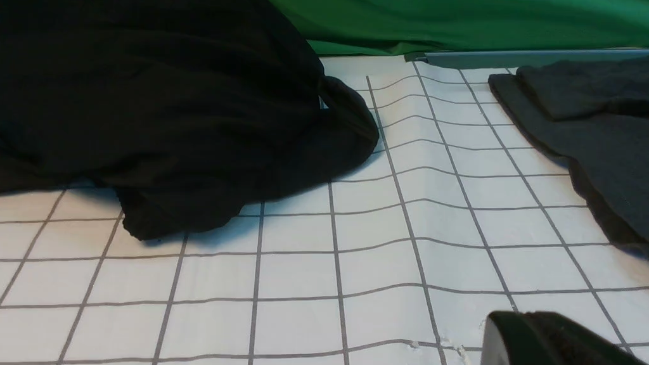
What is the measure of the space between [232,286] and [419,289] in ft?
0.326

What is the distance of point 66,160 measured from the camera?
0.329 meters

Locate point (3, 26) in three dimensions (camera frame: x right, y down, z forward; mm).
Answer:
(-196, -95, 351)

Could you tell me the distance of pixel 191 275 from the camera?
1.007ft

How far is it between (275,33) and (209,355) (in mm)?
244

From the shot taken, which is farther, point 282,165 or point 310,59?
point 310,59

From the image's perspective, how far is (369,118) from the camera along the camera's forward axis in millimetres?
426

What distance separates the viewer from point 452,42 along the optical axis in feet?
1.979

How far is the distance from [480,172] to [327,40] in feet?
0.839

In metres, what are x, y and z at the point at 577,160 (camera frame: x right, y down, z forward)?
(0.175, -0.015, 0.402)

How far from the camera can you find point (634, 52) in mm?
603

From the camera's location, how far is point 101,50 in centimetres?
34.2

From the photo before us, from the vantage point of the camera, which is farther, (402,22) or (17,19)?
(402,22)

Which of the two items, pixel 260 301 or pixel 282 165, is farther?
pixel 282 165

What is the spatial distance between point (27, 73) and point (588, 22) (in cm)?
53.2

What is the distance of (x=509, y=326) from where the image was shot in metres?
0.105

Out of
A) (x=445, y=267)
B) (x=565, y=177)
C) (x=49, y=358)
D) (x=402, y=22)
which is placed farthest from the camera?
(x=402, y=22)

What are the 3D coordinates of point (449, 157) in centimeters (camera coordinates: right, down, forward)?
(9.0, -1.8, 41.8)

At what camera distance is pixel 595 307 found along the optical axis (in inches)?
11.73

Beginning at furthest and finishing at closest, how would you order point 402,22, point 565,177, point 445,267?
point 402,22
point 565,177
point 445,267

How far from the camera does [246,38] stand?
389mm

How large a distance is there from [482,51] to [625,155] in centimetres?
23.8
